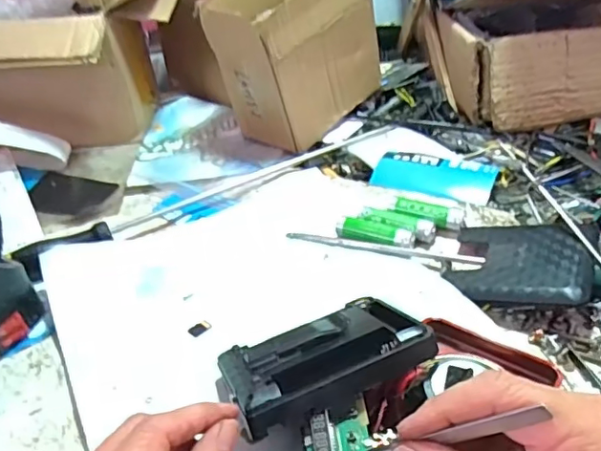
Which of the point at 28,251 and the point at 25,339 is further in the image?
the point at 28,251

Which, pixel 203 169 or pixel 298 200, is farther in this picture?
pixel 203 169

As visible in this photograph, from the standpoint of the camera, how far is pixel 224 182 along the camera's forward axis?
557 millimetres

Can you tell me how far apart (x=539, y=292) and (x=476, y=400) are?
0.495 feet

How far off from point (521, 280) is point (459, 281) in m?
0.04

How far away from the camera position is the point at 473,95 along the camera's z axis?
1.827ft

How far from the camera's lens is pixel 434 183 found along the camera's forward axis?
1.656ft

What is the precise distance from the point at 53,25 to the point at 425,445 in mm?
502

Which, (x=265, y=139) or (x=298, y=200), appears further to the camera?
(x=265, y=139)

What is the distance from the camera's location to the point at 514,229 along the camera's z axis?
42.7 centimetres

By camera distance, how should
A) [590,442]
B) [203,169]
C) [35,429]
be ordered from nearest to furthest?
[590,442], [35,429], [203,169]

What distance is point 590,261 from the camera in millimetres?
373

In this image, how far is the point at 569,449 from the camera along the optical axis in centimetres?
21.9

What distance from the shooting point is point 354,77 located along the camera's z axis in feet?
1.98

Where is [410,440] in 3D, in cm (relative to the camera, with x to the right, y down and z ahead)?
(5.0, 9.8, 25.3)

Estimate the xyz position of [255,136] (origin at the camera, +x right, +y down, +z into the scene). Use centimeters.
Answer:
(-4.7, -9.4, 60.3)

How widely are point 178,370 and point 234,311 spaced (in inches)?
2.45

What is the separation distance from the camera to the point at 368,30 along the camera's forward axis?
0.59 meters

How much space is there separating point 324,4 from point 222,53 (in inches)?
4.16

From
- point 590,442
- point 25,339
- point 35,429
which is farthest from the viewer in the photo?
point 25,339

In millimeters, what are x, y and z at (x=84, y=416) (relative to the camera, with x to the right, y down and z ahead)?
(-134, 119, 351)

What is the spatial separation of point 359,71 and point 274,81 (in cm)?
12.1

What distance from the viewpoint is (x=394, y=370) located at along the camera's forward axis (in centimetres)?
32.3
